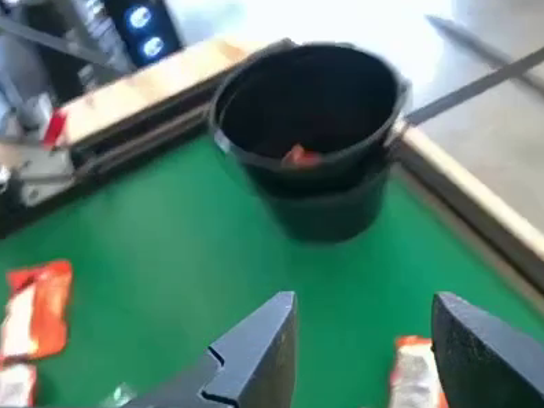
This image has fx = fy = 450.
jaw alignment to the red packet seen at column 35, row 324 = left 10.2 in and down 5.5 in
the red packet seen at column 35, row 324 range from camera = 14.6 in
